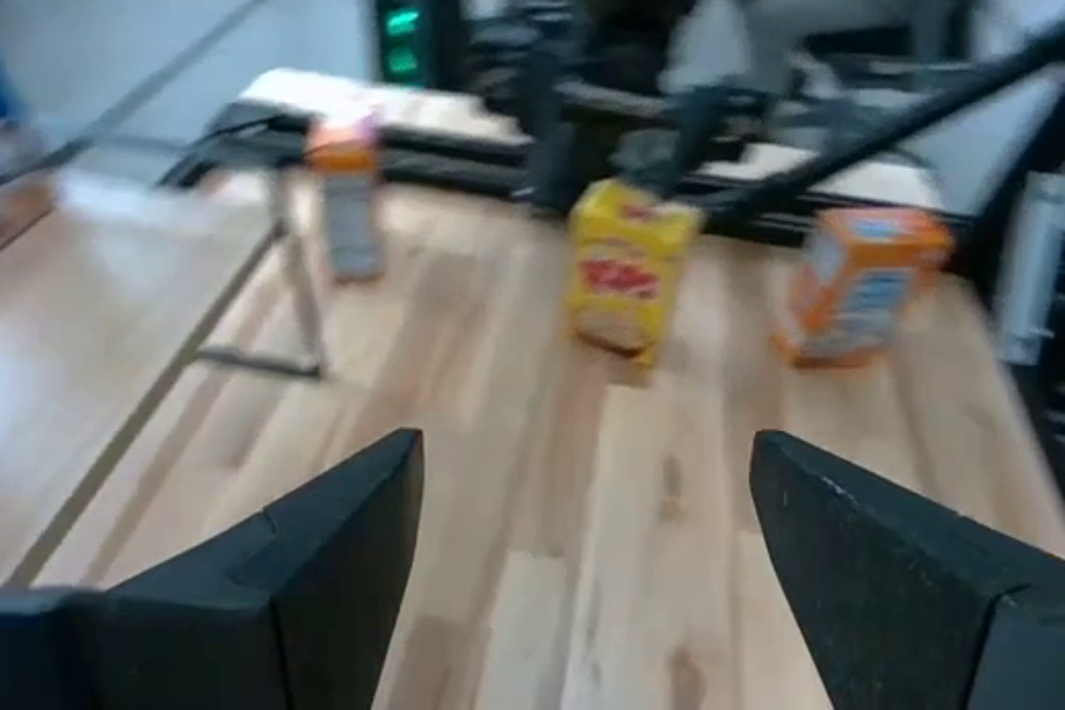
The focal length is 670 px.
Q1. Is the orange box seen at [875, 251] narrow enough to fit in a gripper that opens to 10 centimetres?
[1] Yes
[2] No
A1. 1

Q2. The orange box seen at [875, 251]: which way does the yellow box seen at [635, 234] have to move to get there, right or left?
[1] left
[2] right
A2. 2

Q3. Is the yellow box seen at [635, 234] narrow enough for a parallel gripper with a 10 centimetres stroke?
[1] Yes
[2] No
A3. 1

